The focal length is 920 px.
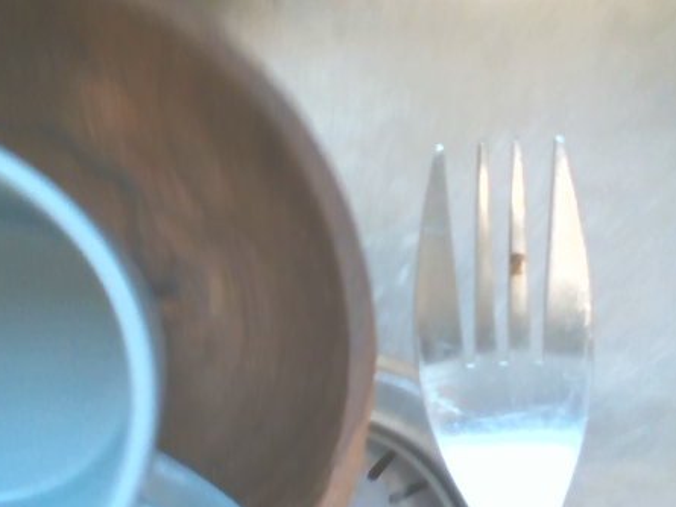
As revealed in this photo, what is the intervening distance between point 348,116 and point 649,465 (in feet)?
0.436

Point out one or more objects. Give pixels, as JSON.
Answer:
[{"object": "wooden bowl", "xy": [293, 280]}]

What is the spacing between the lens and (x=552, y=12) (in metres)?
0.275

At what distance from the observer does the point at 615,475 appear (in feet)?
0.870

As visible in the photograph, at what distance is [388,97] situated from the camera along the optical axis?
0.275 metres

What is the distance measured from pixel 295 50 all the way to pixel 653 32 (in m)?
0.106

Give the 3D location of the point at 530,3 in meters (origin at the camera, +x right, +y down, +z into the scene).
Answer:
(0.057, -0.074, 0.275)

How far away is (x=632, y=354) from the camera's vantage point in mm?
268

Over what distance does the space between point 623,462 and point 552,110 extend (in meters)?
0.104

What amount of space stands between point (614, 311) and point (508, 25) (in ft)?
0.295

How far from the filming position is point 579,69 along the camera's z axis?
0.898ft

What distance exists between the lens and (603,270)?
0.884ft

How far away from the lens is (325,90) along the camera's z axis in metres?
0.275

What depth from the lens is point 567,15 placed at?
0.275m

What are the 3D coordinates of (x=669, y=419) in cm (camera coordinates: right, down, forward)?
(9.5, 4.8, 26.7)
